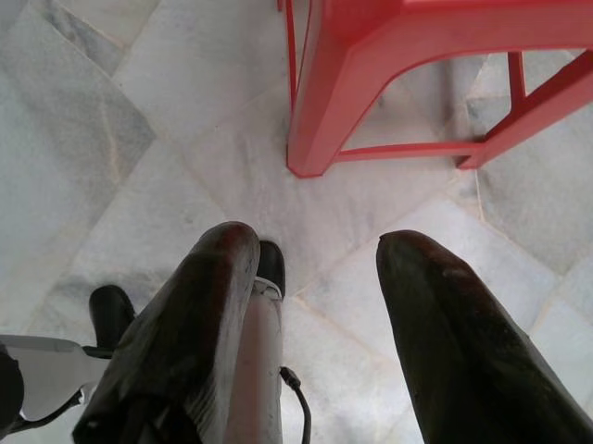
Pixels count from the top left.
Between point (x=459, y=163) and point (x=250, y=240), the more distant from the lens is point (x=459, y=163).
Between point (x=539, y=119) and point (x=449, y=178), the one lying at greater depth is point (x=449, y=178).
Along the camera's viewing axis, point (x=57, y=215) is 66 cm out.
The distance between the lens and point (x=225, y=141) is 65 cm.
The camera sees point (x=472, y=141) at a depth of 64 cm.
The 3D distance between point (x=472, y=141) and point (x=539, y=119) comes to 23 cm.
